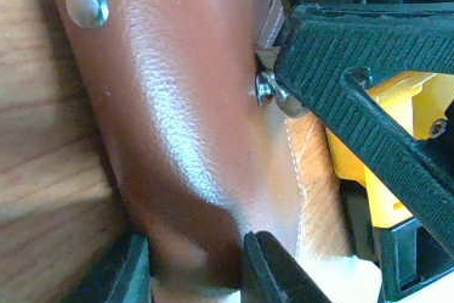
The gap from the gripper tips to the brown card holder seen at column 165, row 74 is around 4.1 cm.
